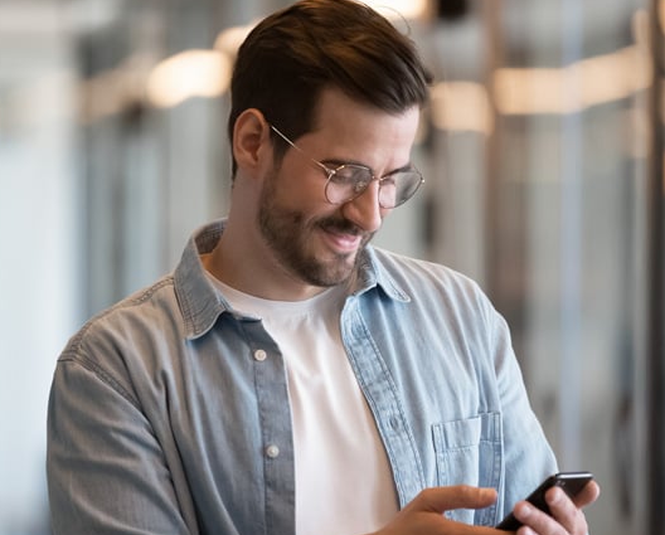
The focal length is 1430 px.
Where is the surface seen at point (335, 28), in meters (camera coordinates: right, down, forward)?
(0.00, -0.36, 2.14)

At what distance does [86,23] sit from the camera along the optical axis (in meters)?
9.97

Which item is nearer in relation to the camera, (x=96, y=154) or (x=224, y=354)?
(x=224, y=354)

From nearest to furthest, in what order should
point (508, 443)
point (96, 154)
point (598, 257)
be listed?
point (508, 443), point (598, 257), point (96, 154)

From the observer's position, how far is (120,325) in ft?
6.94

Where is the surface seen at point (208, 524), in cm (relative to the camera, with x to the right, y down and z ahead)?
(-18, 37, 207)

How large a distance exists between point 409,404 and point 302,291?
0.24 m

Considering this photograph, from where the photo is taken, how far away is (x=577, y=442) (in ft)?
13.8

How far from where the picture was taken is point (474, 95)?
4.74 meters

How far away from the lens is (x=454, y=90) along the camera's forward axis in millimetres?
4830

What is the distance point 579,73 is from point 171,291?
94.2 inches

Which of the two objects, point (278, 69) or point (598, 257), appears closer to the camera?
point (278, 69)

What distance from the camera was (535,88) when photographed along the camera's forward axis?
446cm

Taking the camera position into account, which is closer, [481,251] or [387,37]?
[387,37]

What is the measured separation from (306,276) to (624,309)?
194cm

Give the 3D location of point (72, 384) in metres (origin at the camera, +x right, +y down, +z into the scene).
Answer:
(-0.38, 0.17, 2.09)

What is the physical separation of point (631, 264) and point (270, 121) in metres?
1.83

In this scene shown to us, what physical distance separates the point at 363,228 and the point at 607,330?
205cm

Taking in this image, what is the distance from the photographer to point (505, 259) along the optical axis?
4.59 metres

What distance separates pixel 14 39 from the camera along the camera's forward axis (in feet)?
33.9

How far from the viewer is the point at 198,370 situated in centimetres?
210

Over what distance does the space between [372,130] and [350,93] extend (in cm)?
6

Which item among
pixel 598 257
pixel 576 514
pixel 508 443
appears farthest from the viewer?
pixel 598 257
